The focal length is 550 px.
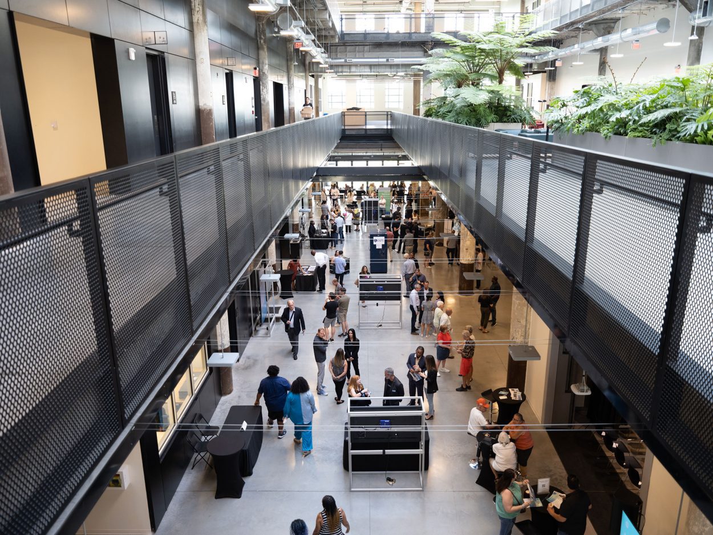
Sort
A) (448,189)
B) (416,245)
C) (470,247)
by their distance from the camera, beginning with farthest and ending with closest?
(416,245)
(470,247)
(448,189)

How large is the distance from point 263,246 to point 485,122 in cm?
827

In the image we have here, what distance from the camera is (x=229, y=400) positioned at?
41.8ft

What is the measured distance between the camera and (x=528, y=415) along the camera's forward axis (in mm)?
11703

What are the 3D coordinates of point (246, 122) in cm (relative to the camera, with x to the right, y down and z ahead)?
(-357, -470, 1770)

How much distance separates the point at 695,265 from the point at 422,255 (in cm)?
2140

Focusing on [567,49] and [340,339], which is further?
[567,49]

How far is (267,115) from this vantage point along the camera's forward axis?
62.9 ft

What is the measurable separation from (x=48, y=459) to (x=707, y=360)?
3.40 m

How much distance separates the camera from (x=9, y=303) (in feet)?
7.84

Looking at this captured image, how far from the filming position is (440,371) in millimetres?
13734

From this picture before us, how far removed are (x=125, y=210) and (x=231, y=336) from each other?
1094 centimetres

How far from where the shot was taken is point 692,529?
5.88 meters

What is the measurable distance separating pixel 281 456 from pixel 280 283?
912 cm

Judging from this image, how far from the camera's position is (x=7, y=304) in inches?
93.1

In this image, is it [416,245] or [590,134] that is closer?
[590,134]

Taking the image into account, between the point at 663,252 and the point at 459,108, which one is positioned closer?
the point at 663,252

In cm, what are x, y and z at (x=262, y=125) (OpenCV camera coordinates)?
(-346, -520, 2006)

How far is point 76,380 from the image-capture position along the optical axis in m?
2.98

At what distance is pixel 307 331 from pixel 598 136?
9674mm

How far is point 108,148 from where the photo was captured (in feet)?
28.2

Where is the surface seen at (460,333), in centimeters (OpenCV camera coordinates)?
(302, 191, 1588)

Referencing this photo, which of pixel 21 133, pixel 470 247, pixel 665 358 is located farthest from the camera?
pixel 470 247
